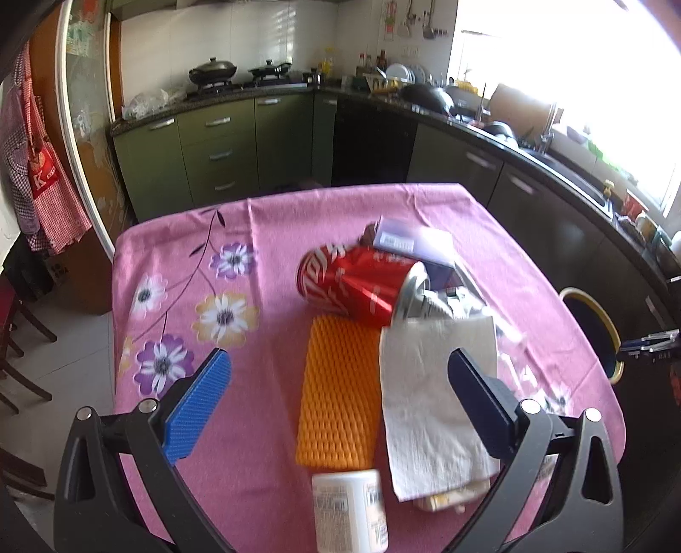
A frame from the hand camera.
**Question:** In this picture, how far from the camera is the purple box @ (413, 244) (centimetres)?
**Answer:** 23.2 centimetres

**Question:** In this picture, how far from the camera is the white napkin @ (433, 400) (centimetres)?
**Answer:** 16.6 centimetres

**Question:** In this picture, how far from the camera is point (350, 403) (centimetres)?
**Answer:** 18.0 centimetres

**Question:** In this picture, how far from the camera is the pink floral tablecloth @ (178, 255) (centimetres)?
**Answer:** 30.9 centimetres

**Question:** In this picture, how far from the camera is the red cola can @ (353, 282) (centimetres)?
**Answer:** 20.1 centimetres

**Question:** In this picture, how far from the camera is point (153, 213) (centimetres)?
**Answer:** 133.9 centimetres

